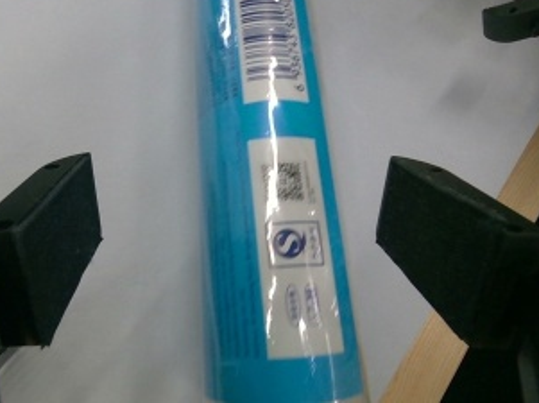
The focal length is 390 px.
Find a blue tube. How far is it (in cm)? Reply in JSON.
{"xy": [280, 328], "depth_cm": 12.4}
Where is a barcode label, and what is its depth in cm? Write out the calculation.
Location: (273, 67)
Edge pixels: (240, 43), (297, 36)
Size in pixels = sqrt((297 - 240)^2 + (43 - 36)^2) = 57 px
Actual size ≈ 2.4 cm
Depth = focal length * actual size / size in pixels = 390 * 2.4 / 57 = 16.4 cm
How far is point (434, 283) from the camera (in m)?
0.08
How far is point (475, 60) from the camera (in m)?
0.24
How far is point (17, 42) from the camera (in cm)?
22.0
